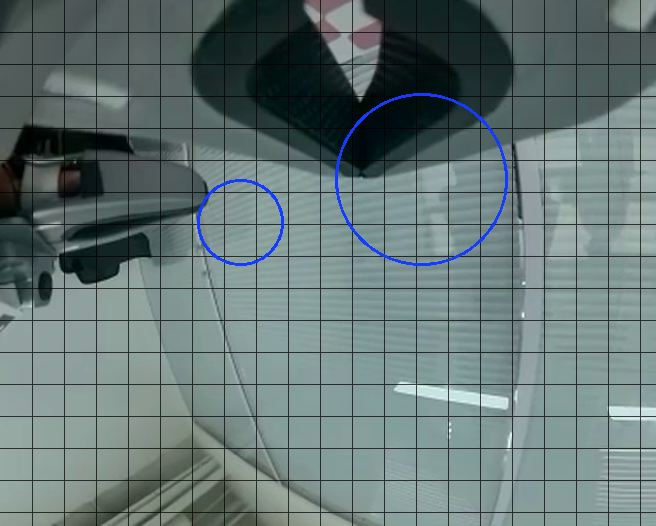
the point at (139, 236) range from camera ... 110.4 centimeters
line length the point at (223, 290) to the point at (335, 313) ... 53.6 centimeters
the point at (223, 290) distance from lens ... 99.0 centimeters
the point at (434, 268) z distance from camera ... 48.9 centimeters
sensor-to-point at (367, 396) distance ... 64.6 centimeters
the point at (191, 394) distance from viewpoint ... 161.6 centimeters
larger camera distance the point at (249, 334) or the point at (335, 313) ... the point at (249, 334)
